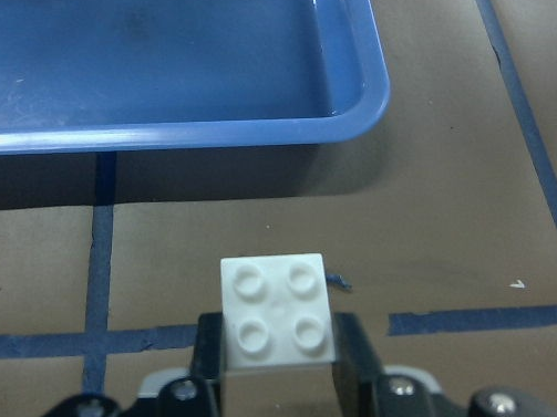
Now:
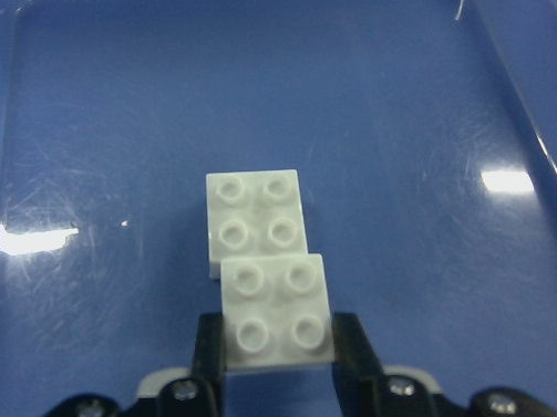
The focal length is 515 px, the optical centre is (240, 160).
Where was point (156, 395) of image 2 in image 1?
on the gripper
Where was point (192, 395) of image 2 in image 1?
on the gripper
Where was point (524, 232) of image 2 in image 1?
out of view
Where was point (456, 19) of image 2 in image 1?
out of view
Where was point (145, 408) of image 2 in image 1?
on the gripper
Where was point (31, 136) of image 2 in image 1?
out of view
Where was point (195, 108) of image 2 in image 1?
out of view
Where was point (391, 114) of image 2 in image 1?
out of view
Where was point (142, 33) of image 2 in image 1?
out of view
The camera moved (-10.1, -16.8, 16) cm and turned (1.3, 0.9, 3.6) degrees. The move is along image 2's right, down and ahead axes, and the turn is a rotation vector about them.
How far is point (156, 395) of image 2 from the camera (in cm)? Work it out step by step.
Match in image 1: it moves with the camera, so can't triangulate
Depth ≈ 11.2 cm
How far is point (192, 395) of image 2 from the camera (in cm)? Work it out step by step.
Match in image 1: it moves with the camera, so can't triangulate
Depth ≈ 11.1 cm
